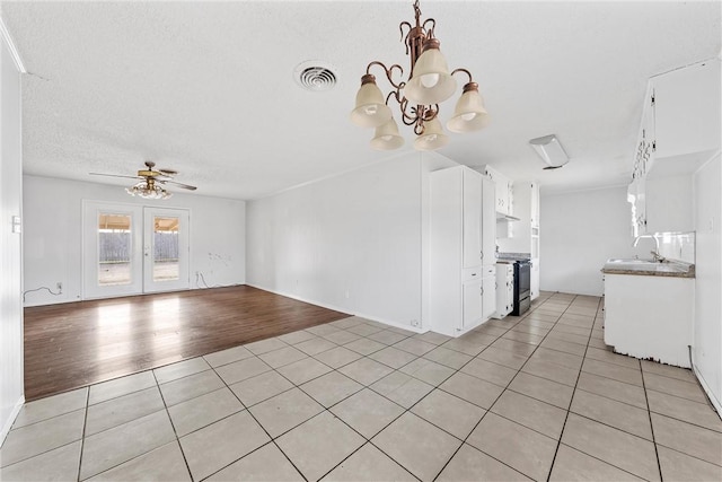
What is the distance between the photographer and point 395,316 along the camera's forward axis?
3939 mm

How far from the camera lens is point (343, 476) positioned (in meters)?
1.42

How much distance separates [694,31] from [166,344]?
5.21 meters

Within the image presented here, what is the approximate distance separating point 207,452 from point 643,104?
4.32 m

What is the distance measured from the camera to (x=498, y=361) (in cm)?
275

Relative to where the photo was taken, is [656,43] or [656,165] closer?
[656,43]

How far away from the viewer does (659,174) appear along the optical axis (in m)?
2.44

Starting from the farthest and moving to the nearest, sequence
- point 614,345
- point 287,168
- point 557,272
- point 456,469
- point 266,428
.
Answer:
1. point 557,272
2. point 287,168
3. point 614,345
4. point 266,428
5. point 456,469

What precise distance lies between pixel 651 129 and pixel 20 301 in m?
5.00

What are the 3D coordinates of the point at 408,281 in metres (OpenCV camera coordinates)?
(0.67, 0.57, 3.79)

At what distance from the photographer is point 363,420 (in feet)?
6.14

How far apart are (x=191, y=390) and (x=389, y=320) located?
2536 millimetres

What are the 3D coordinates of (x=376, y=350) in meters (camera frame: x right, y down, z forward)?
(0.17, 1.23, 3.06)

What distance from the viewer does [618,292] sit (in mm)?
2982

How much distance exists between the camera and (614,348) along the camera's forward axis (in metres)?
2.98

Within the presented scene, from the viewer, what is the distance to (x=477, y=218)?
3.72 m

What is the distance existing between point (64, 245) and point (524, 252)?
927 centimetres

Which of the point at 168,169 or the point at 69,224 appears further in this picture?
the point at 69,224

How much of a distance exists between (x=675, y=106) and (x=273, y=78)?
2.97 meters

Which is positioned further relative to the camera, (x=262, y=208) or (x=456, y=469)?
(x=262, y=208)

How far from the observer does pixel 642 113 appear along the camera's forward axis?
260cm

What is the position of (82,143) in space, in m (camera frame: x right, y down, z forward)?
(-3.53, -1.23, 3.45)

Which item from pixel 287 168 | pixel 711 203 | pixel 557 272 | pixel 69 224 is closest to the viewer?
pixel 711 203
